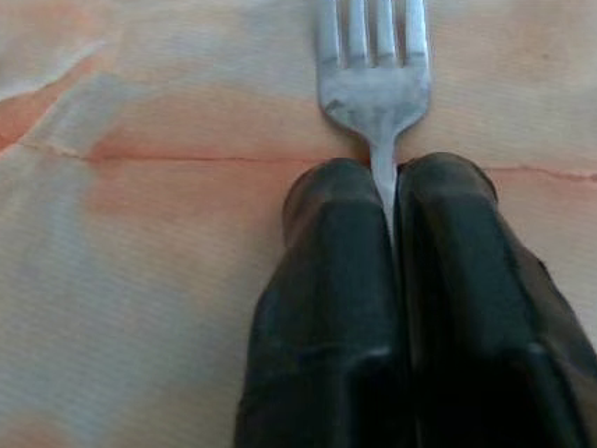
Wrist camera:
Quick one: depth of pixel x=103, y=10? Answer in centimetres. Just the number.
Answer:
14
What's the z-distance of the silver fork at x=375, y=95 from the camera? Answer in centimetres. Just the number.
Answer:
12
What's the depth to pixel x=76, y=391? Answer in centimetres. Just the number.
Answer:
10
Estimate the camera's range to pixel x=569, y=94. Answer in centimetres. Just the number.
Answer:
12
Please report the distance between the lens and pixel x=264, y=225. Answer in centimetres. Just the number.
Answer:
11
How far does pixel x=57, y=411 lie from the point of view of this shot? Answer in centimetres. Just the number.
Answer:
10
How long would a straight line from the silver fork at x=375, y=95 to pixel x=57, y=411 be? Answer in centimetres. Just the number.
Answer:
9
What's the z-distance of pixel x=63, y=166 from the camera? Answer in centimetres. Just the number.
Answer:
12
